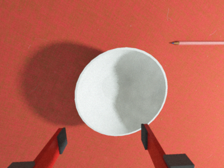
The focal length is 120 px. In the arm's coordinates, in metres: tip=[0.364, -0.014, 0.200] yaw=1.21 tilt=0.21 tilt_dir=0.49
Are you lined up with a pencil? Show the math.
Pencil: at (199, 43)
Where the gripper would land: (97, 89)
Offset right in the picture: about 0.219 m
Offset up in the picture: about 0.079 m
Picture right, in the arm's axes = (cos(yaw), sin(yaw)) = (cos(1.21), sin(1.21)) = (0.353, 0.936)
Picture up, in the arm's axes = (-sin(yaw), cos(yaw)) = (-0.936, 0.353)
Move = offset right * picture right + offset up * picture up = 0.219 * (0.353, 0.936) + 0.079 * (-0.936, 0.353) = (0.003, 0.233) m
Goal = tip + move = (0.364, -0.014) + (0.003, 0.233) = (0.367, 0.219) m
Length of the move = sqrt(0.003^2 + 0.233^2) = 0.233 m
Lined up (within 0.02 m)? 0.233 >= 0.02, so no
